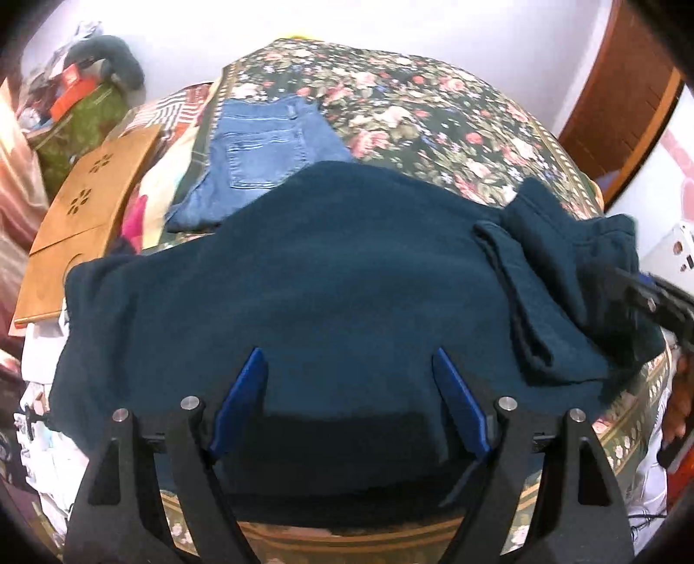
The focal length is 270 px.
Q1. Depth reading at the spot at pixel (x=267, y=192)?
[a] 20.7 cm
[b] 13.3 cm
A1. [a]

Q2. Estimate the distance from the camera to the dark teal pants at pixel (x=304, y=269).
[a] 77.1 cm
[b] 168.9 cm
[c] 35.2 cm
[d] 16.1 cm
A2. [d]

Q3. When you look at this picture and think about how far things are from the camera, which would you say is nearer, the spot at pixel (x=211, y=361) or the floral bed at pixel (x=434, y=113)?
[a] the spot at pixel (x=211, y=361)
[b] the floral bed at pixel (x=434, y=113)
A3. [a]

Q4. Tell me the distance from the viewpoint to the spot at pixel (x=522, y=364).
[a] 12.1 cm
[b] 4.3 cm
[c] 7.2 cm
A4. [a]

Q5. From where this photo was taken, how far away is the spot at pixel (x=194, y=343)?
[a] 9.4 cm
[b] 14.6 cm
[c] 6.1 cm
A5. [b]

